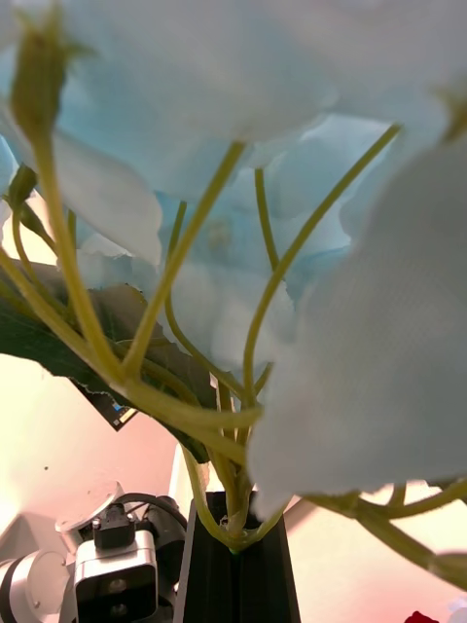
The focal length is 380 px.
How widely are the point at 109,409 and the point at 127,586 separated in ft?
6.034

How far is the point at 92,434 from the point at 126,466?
12.47 inches

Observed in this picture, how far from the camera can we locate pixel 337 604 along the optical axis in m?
0.403

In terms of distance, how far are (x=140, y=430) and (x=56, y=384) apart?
0.625 meters

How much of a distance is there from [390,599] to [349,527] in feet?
0.343

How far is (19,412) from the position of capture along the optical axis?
8.274 feet

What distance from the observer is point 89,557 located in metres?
0.205

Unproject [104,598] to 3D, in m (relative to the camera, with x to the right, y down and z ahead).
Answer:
(-0.066, 0.152, 0.201)

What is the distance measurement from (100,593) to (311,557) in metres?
0.364

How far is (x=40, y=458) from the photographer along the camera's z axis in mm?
2563

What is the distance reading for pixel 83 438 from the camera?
100.19 inches

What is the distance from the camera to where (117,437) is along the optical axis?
254.4 centimetres

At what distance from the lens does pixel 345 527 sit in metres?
0.478

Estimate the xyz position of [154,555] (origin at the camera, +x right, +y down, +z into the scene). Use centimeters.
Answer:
(-4.2, 13.6, 21.2)

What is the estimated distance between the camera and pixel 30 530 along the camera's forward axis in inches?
102.94

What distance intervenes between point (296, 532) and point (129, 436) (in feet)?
7.250

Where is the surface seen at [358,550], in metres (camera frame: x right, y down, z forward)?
(0.150, 0.275, 0.438)

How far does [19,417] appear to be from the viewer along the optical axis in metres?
2.527
